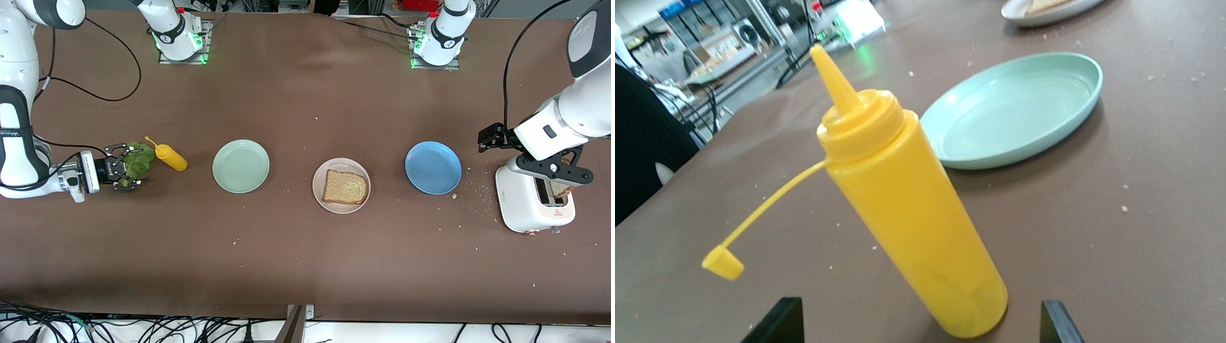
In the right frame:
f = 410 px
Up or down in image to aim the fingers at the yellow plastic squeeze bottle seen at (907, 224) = up
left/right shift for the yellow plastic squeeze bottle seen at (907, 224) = left by 0.9 cm
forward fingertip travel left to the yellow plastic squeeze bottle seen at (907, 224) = 2.4 cm
